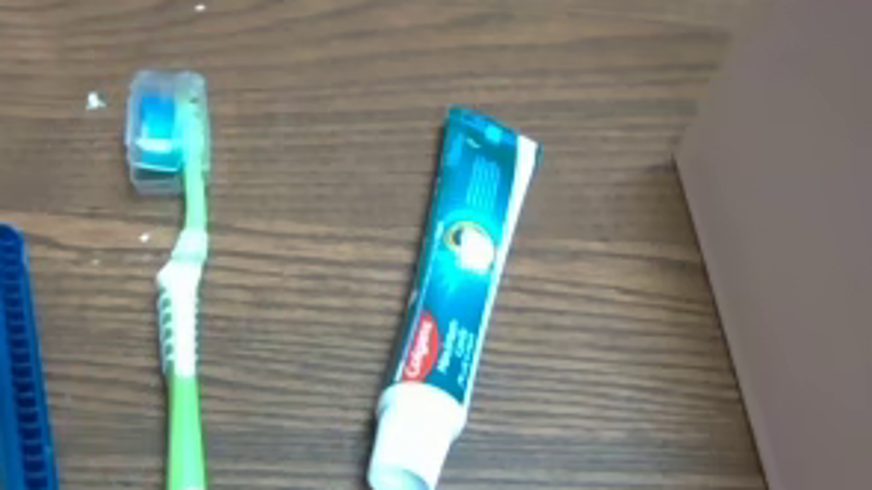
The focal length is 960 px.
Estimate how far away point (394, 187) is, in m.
0.299
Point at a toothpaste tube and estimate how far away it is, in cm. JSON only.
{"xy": [486, 166], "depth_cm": 29.3}
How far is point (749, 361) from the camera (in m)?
0.266
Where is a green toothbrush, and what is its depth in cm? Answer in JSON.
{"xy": [172, 160], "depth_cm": 27.9}
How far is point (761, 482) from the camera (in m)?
0.251
